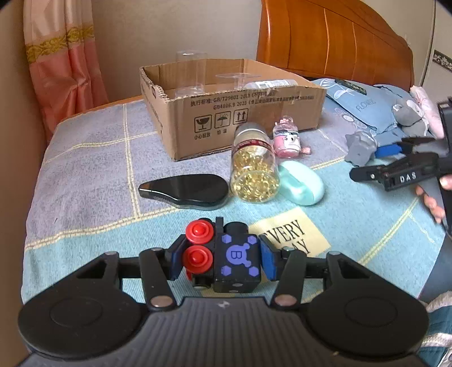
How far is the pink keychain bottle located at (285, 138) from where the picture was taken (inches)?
approximately 9.5 in
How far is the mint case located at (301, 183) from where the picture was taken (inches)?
approximately 7.7 in
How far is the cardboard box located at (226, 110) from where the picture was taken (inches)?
approximately 8.8 in
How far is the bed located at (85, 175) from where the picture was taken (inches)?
approximately 8.3 in
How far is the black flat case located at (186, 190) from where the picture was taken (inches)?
approximately 7.6 in
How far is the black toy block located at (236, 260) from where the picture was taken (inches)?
approximately 4.8 in
